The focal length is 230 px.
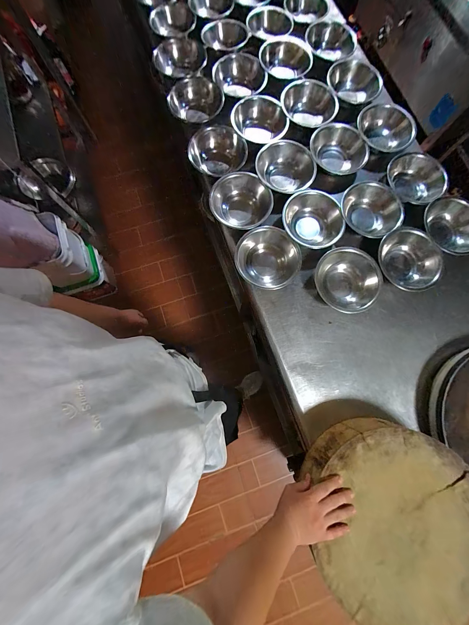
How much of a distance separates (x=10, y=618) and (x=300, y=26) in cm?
158.1

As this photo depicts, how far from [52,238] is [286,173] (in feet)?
3.356

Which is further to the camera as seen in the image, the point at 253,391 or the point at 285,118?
the point at 253,391

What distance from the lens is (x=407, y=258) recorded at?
29.22 inches

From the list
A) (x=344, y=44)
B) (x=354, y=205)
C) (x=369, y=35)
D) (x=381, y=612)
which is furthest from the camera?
(x=369, y=35)

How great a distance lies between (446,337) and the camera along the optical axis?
71.4 centimetres

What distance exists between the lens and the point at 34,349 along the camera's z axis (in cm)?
20.9

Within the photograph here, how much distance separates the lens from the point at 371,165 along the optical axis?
0.864 meters

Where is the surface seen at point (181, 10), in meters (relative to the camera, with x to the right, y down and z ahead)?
(-0.230, -1.297, 1.007)

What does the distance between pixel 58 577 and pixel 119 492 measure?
0.056m

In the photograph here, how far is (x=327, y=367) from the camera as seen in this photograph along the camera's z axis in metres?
0.694

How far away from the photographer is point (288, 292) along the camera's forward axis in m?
0.733

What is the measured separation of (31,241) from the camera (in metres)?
1.008

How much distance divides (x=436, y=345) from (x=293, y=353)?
434 mm

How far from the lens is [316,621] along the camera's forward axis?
127.4 centimetres

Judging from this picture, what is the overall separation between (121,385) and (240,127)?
3.305 feet

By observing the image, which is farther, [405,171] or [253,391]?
[253,391]

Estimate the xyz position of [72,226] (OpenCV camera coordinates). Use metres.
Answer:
(-0.898, -0.475, 1.298)

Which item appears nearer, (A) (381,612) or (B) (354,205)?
(A) (381,612)

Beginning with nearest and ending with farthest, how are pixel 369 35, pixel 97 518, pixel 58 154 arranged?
pixel 97 518 → pixel 58 154 → pixel 369 35

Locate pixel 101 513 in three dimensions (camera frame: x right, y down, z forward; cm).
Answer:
(-10.0, 15.0, 17.5)

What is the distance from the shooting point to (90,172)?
4.156 ft

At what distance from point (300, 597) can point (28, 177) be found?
8.396 ft
